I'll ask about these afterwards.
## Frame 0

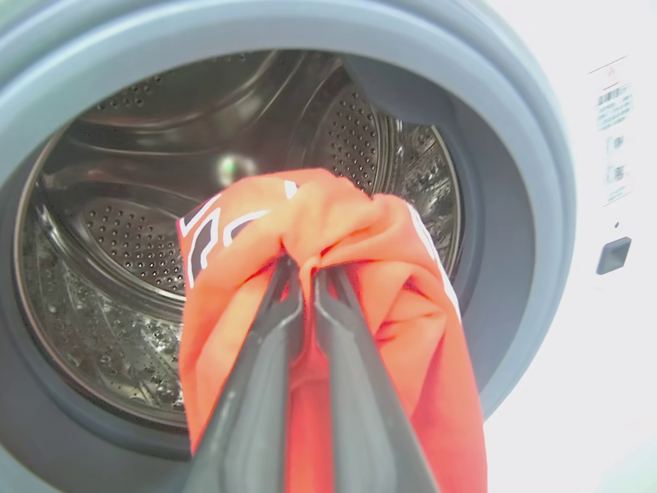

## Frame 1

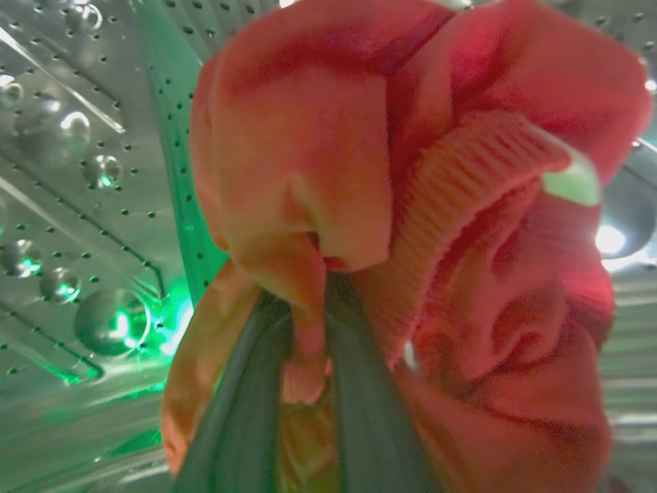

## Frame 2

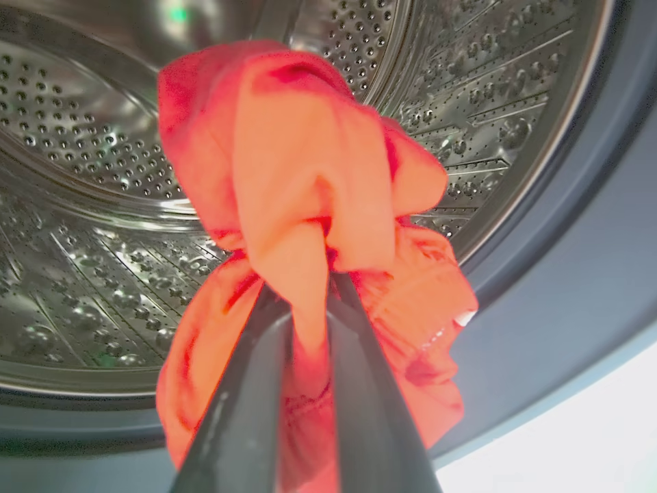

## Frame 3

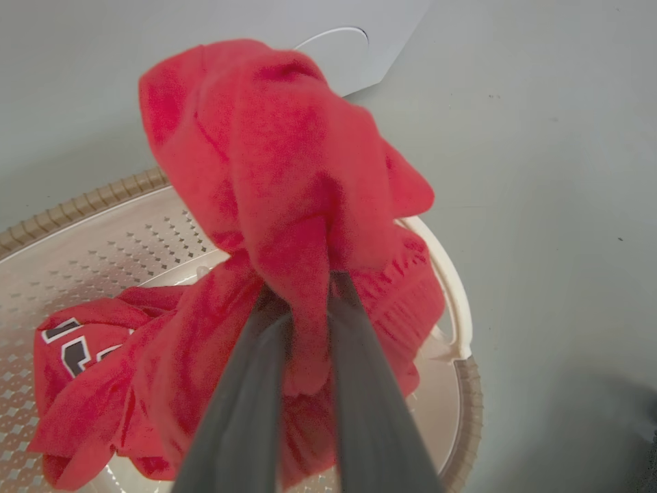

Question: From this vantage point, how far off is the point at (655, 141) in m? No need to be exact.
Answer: 0.47 m from the camera.

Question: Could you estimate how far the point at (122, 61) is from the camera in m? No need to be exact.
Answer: The camera is 0.17 m from the point at (122, 61).

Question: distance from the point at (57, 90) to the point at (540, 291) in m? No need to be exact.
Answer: The distance is about 0.47 m.

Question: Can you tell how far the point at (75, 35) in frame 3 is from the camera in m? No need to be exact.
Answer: 0.15 m.

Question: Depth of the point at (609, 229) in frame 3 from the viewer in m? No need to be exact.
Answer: The point at (609, 229) in frame 3 sits about 0.43 m away.

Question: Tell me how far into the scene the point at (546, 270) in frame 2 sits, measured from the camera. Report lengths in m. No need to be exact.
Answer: Approximately 0.19 m.

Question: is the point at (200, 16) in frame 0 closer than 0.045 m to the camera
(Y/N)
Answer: N.

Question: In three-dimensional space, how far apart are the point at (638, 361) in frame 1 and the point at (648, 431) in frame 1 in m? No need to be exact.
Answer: Best guess: 0.05 m.

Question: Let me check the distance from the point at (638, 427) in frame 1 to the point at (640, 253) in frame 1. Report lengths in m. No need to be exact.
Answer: roughly 0.13 m

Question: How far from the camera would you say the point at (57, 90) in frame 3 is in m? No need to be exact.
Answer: I'd say 0.17 m.

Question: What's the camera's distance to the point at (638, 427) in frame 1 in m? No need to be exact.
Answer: Its depth is about 0.26 m.

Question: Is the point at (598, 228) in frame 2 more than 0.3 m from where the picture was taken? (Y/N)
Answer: N.

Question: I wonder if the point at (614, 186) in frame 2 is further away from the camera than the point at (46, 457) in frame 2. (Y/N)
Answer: Y.

